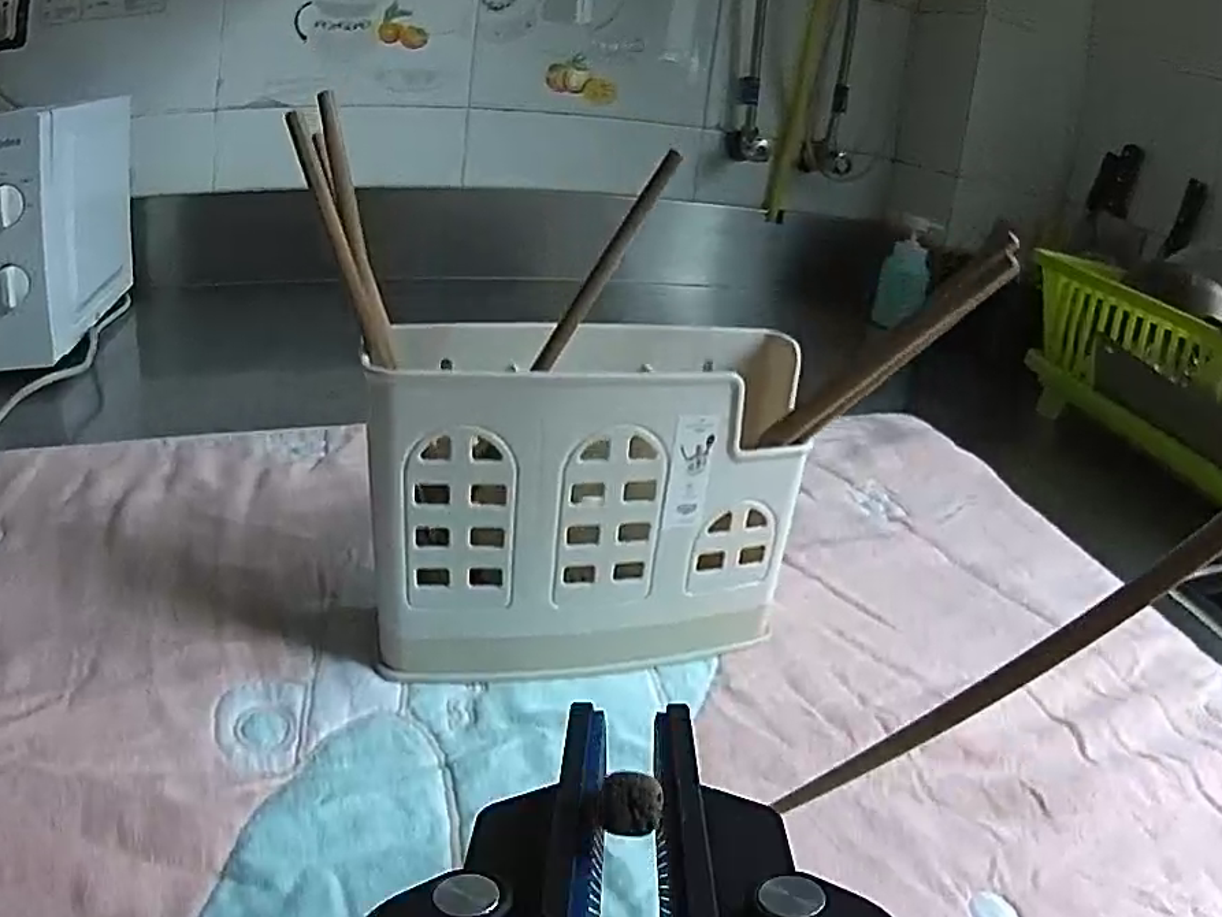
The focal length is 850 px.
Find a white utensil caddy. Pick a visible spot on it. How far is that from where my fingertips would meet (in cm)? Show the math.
Where the fingertips would meet: at (633, 736), depth ≈ 13.1 cm
White utensil caddy: at (583, 516), depth ≈ 34.3 cm
Ahead = object depth - fingertip depth = 34.3 - 13.1 = 21.2 cm
Right of the fingertips ≈ -2.1 cm
Down from the fingertips ≈ -3.4 cm
Distance = √(ahead² + right² + down²) = √(21.2² + (-2.1)² + (-3.4)²) = 21.6 cm
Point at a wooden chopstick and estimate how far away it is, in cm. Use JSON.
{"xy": [370, 312], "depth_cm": 30.4}
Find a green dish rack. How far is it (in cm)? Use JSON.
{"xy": [1092, 307], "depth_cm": 77.9}
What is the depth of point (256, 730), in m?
0.32
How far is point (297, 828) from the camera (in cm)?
27.5
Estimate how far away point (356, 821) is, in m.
0.28
